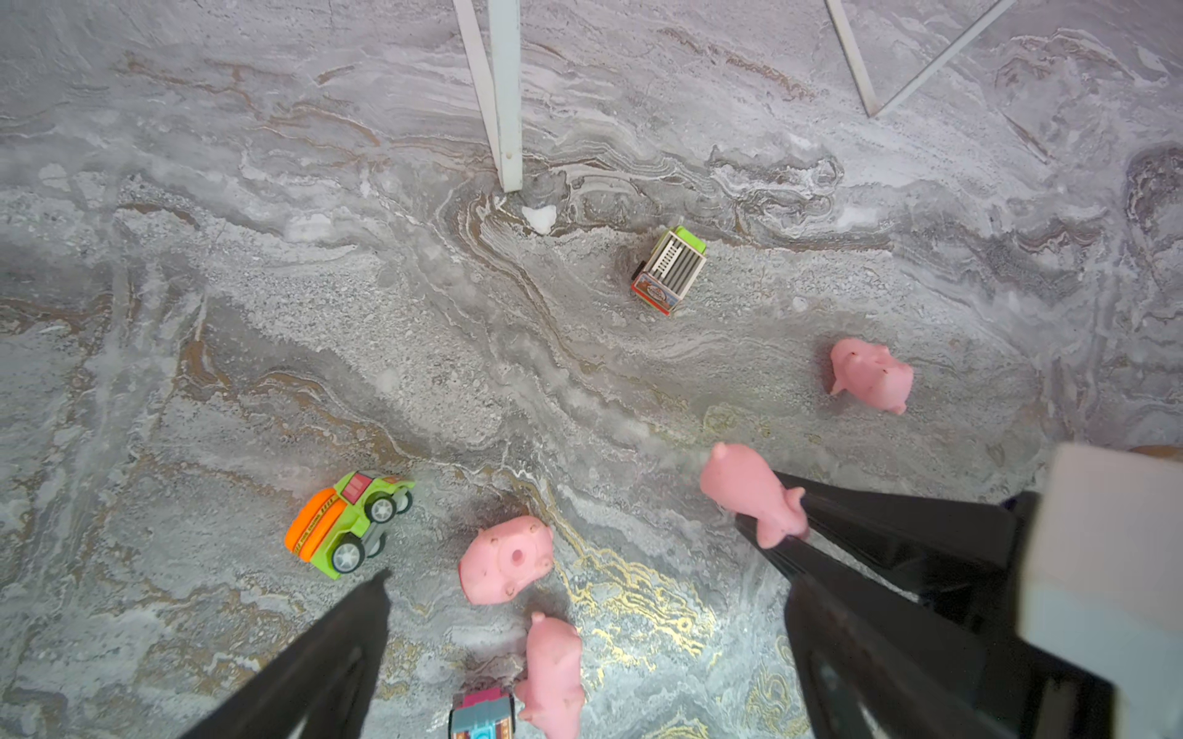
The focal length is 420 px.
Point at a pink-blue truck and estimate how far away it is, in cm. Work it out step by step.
Pixel: (483, 713)
Opposite edges: (449, 713), (515, 713)
Apparent size = 515 - 449 = 66 px
True size ≈ 3.0 cm
Depth = focal length * true size / apparent size = 420 * 3.0 / 66 = 19.1 cm
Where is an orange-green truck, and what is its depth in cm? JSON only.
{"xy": [349, 521], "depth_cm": 18.8}
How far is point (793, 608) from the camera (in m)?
0.094
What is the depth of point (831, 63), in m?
0.318
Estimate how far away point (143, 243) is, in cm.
21.7
